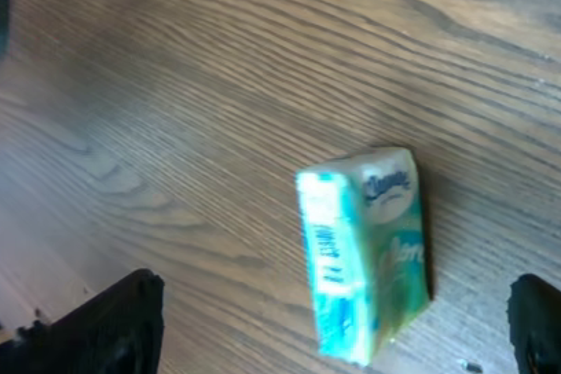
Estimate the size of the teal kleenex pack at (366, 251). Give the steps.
True size ≈ 7.3 cm
Edges: (354, 155), (379, 348)
Apparent size = sqrt((379 - 354)^2 + (348 - 155)^2) = 195 px
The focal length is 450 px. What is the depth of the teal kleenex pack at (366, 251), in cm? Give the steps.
Distance from the camera = focal length * true size / apparent size = 450 * 7.3 / 195 = 16.8 cm
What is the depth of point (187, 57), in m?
0.26
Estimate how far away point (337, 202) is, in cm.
15.9
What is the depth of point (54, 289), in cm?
40.2
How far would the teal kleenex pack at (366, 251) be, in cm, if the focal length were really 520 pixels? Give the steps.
Distance from the camera = focal length * true size / apparent size = 520 * 7.3 / 195 = 19.5 cm
